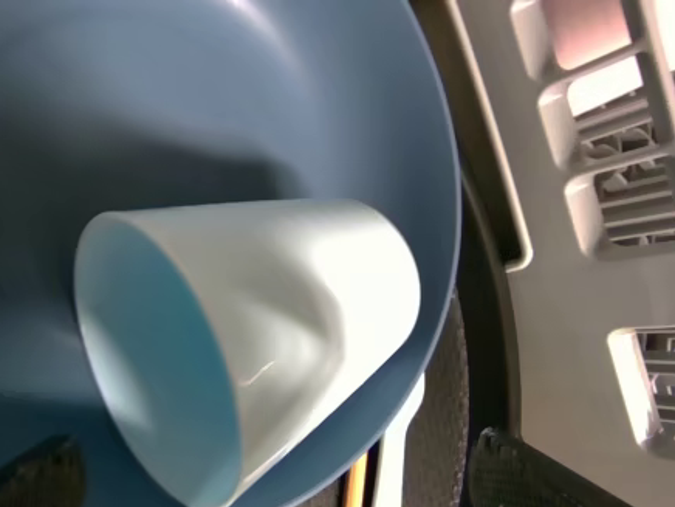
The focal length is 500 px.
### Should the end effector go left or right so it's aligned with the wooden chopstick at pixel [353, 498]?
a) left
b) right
b

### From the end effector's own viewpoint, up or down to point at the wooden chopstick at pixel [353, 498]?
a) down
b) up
a

